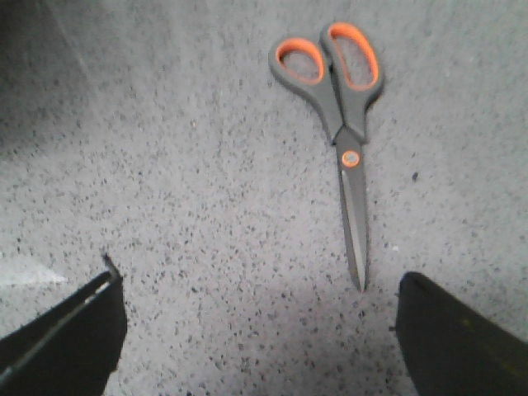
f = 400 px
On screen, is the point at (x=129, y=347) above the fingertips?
no

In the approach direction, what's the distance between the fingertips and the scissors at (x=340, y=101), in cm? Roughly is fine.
18 centimeters

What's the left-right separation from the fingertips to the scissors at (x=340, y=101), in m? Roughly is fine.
right by 0.05 meters

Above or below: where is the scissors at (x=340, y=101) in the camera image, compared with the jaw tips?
above

